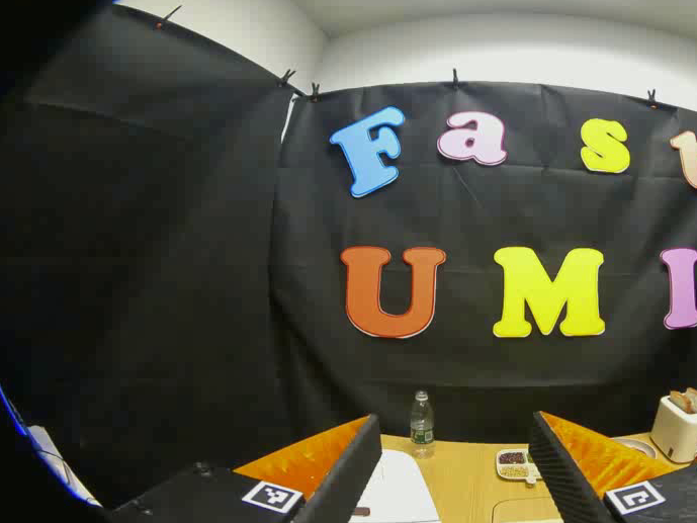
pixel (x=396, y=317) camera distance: 35 in
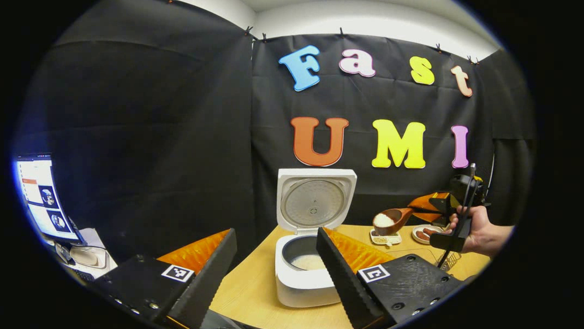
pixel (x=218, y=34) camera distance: 25 in
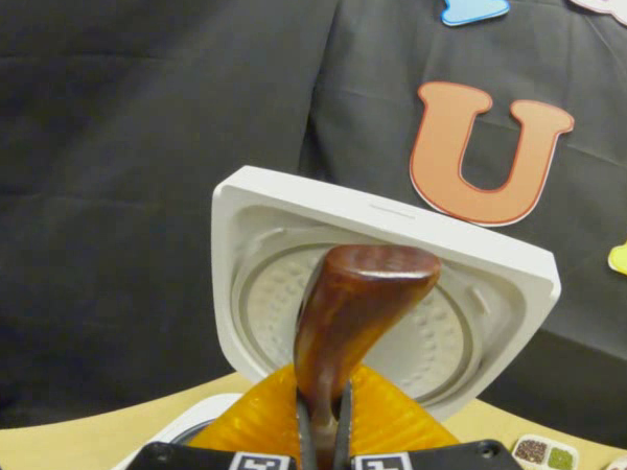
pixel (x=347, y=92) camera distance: 28 in
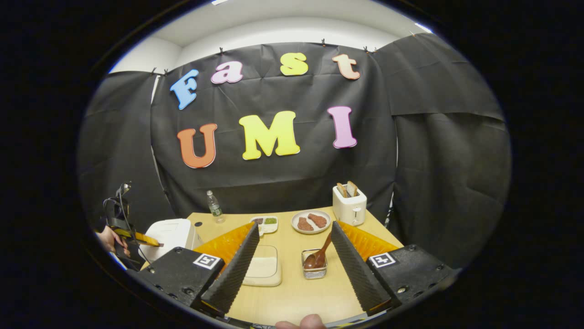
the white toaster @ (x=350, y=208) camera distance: 23 in
